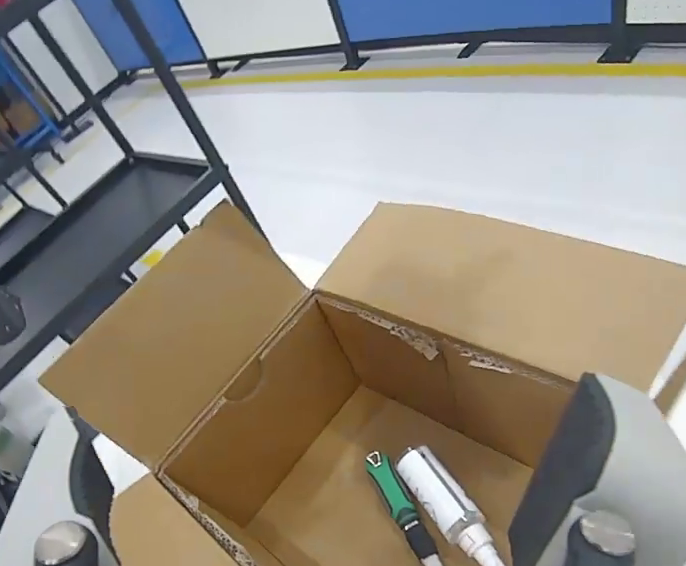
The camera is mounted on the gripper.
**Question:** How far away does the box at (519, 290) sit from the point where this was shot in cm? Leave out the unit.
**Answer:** 38.4

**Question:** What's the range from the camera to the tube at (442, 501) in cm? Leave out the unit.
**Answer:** 40.2

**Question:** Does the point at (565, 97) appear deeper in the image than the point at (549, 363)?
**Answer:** Yes

